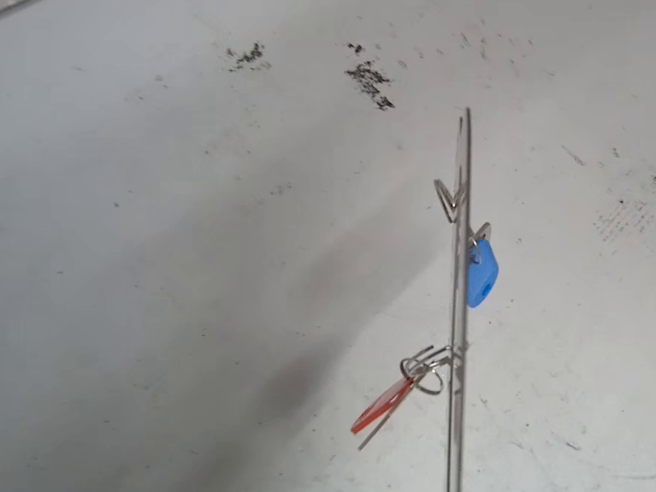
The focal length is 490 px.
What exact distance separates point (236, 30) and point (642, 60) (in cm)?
33.2

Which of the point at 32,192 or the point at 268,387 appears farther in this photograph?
the point at 32,192

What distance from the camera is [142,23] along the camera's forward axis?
425mm

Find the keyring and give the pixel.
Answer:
(424, 370)

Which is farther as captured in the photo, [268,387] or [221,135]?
[221,135]

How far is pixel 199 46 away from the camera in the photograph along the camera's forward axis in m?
0.411

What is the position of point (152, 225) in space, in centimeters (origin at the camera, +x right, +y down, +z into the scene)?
(-10.2, -1.1, 34.2)

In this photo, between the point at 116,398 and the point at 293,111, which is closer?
the point at 116,398

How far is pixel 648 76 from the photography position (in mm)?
367

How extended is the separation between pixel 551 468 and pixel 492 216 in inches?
5.97

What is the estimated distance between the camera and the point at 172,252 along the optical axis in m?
0.331

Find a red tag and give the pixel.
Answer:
[379,410]

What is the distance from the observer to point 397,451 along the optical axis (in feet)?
0.861

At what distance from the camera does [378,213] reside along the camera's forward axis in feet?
1.085

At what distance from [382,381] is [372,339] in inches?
0.95

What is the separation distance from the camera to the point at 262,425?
0.278m

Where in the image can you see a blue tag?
(482,275)

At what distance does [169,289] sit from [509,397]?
0.206 m

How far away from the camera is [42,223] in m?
0.349

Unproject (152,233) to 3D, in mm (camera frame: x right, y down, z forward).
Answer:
(-101, -6, 339)
